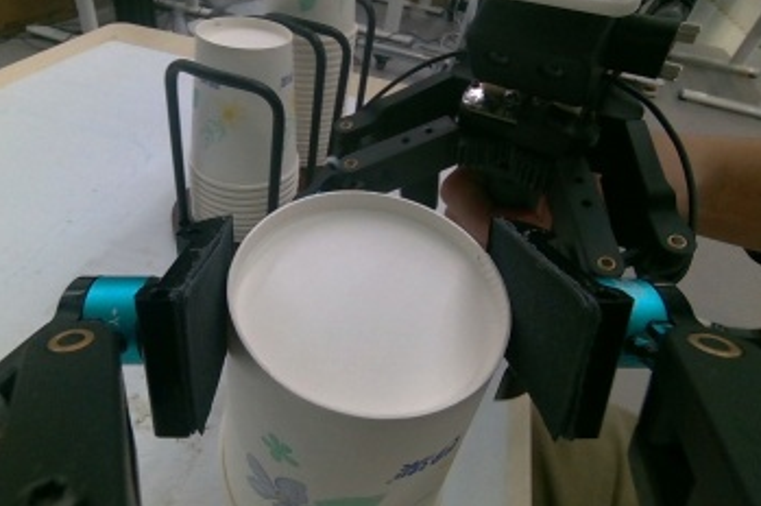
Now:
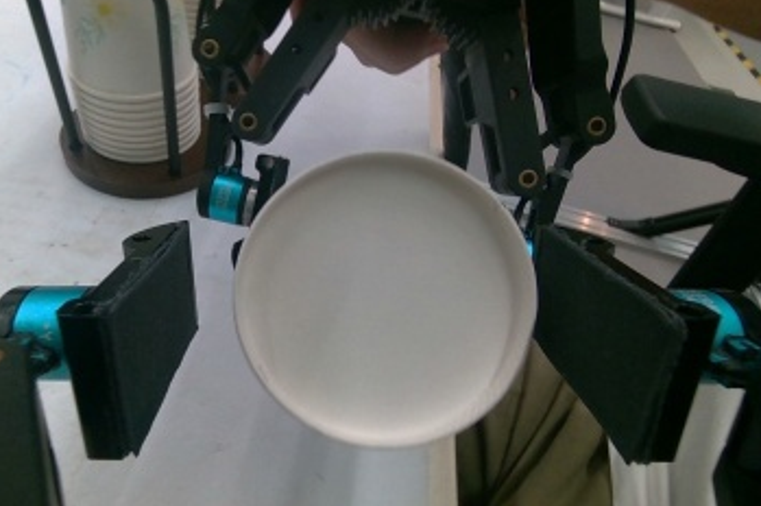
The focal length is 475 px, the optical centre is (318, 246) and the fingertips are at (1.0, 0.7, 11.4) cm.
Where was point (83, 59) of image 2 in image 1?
[204, 153]
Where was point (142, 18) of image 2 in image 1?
[260, 122]
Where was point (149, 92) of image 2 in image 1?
[256, 183]
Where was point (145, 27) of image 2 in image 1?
[261, 129]
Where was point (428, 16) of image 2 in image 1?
[512, 161]
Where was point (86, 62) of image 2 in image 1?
[206, 155]
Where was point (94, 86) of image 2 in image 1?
[210, 175]
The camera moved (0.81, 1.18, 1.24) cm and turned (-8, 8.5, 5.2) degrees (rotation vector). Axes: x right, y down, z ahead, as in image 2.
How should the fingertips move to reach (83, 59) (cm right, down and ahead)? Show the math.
Same point in image 1: (204, 153)
Lens distortion: small
Corrected for the turn = (204, 153) rotated by (8, -8.5, -5.2) degrees = (108, 90)
Parallax in y = 90 - 59 = 31 px
Pixels from centre = 90 - 246 = -156 px
Depth = (focal length * move down - pixels from centre * move ahead) / parallax = (475 * 1.18 - (-156) * 1.24) / 31 = (560.5 - (-193.44)) / 31 = 753.94 / 31 = 24.3 cm
Right of the camera = (x - centre x) * depth / focal length = (83 - 318) * 24.3 / 475 = -12.0 cm
Down from the camera = (y - centre y) * depth / focal length = (59 - 246) * 24.3 / 475 = -9.6 cm
From the fingertips = (right, down, depth) - fingertips = (-12.0, -9.6, 24.3) - (1.0, 0.7, 11.4) = (-13.0, -10.3, 12.9) cm
Between the fingers? no
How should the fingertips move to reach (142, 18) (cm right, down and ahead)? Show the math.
Same point in image 1: (260, 122)
Lens distortion: small
Corrected for the turn = (260, 122) rotated by (8, -8.5, -5.2) degrees = (167, 52)
Parallax in y = 52 - 18 = 34 px
Pixels from centre = 52 - 246 = -194 px
Depth = (focal length * move down - pixels from centre * move ahead) / parallax = (475 * 1.18 - (-194) * 1.24) / 34 = (560.5 - (-240.56)) / 34 = 801.06 / 34 = 23.6 cm
Right of the camera = (x - centre x) * depth / focal length = (142 - 318) * 23.6 / 475 = -8.7 cm
Down from the camera = (y - centre y) * depth / focal length = (18 - 246) * 23.6 / 475 = -11.3 cm
From the fingertips = (right, down, depth) - fingertips = (-8.7, -11.3, 23.6) - (1.0, 0.7, 11.4) = (-9.7, -12.0, 12.2) cm
Between the fingers? no
